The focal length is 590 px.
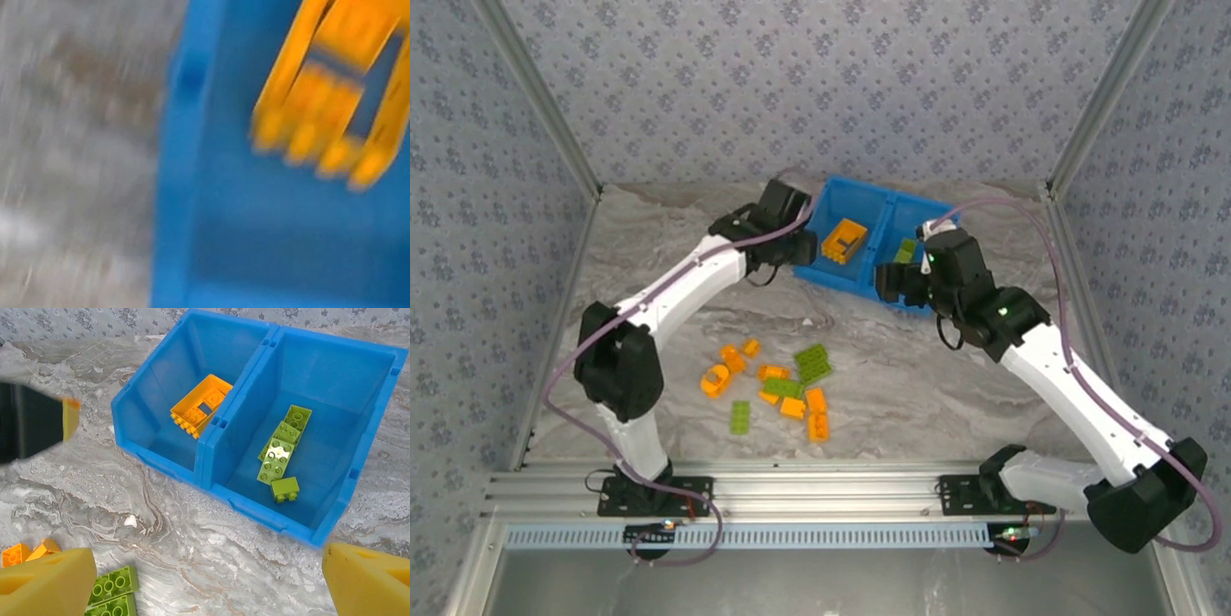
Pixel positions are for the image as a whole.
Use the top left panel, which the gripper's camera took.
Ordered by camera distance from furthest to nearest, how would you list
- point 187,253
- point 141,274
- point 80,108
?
point 80,108
point 141,274
point 187,253

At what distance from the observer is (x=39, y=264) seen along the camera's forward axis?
26.5 cm

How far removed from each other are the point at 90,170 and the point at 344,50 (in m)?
0.135

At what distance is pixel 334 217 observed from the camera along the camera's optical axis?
275 millimetres

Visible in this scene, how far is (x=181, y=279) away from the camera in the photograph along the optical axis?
7.54 inches

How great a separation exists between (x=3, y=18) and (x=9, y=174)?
0.079 metres

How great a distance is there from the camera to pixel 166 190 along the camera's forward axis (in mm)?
168

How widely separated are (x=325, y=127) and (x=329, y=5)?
2.68 inches

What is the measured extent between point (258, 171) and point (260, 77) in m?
0.049

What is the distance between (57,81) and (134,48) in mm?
40

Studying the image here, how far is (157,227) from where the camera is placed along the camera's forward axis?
0.582ft

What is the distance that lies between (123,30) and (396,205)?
0.523 feet

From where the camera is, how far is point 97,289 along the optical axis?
0.263 metres

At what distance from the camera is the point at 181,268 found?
0.188m

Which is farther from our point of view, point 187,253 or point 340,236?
point 340,236

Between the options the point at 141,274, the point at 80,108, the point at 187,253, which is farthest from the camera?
the point at 80,108

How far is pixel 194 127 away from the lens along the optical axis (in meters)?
0.170

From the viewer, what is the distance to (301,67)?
0.969ft

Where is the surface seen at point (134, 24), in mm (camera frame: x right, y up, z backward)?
(-35, 63, -307)

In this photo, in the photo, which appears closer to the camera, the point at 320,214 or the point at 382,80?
the point at 320,214

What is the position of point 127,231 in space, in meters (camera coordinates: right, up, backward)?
(-0.035, -0.036, -0.272)

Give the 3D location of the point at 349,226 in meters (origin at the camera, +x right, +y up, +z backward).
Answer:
(0.069, -0.034, -0.274)

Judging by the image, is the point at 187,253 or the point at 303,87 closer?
the point at 187,253
